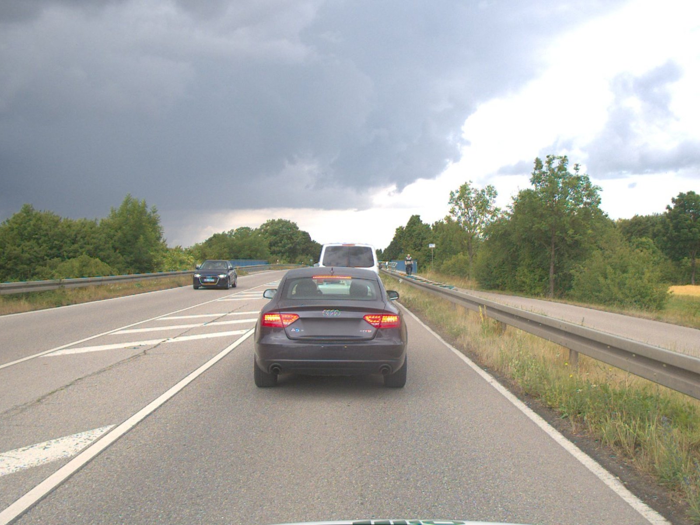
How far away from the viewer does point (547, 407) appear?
286 inches

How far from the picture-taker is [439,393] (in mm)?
8175

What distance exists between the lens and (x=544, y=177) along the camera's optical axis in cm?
3006

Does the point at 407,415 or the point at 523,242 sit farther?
the point at 523,242

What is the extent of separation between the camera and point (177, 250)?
2280 inches

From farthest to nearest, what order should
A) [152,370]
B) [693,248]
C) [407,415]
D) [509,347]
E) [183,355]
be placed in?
[693,248] → [183,355] → [509,347] → [152,370] → [407,415]

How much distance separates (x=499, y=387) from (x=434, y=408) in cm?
150

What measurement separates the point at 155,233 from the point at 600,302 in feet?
93.1

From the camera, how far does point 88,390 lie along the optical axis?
27.0 ft

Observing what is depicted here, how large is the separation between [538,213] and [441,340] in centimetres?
1953

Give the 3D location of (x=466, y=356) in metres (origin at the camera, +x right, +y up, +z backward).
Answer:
(1.86, -1.43, -11.24)

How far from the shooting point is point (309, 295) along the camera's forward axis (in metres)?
7.84

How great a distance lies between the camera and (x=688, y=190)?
229 feet

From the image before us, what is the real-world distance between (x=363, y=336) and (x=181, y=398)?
82.2 inches

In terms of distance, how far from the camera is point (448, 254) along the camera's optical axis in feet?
196

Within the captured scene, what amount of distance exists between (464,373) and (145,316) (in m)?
11.7

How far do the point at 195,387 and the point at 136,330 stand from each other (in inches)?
283

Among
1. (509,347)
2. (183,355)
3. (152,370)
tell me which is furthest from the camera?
(183,355)

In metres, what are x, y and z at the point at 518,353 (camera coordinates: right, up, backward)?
(2.28, -1.18, -9.48)

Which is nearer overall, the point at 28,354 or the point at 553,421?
the point at 553,421

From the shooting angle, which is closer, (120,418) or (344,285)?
(120,418)

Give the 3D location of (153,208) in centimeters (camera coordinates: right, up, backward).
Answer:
(-1245, 327, -4520)

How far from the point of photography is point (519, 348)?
9.36 meters
